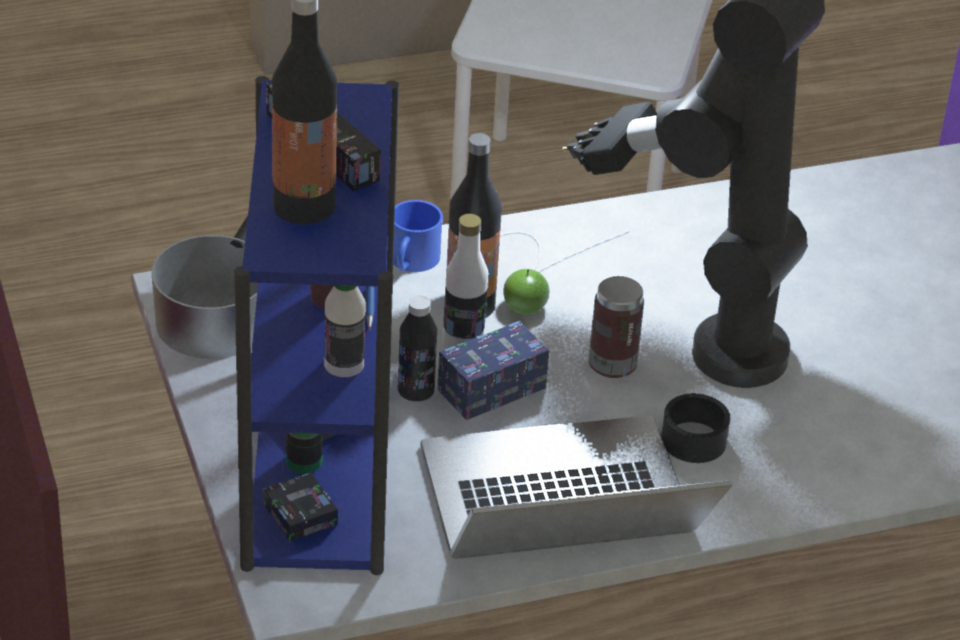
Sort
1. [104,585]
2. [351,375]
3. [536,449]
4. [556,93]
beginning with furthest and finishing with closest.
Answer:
[556,93] > [104,585] > [536,449] > [351,375]

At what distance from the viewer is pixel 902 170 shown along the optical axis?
3.983 meters

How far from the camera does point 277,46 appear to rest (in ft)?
17.284

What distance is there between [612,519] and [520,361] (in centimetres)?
35.5

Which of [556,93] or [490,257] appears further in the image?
[556,93]

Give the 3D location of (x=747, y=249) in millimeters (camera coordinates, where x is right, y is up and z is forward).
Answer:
(369, 97, 3407)

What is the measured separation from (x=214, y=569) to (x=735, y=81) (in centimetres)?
140.3

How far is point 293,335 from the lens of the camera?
320.0cm

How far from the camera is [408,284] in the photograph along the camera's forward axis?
3.699 metres

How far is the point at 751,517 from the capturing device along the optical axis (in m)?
3.349

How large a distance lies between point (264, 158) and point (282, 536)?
514 mm

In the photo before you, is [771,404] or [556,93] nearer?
[771,404]

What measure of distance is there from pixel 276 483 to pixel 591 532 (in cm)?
43.3

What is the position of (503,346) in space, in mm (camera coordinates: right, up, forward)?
(33, -37, 3488)

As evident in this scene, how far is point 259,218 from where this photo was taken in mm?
2996

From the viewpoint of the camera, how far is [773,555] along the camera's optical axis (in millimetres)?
4261

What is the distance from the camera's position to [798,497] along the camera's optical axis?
3.384 meters
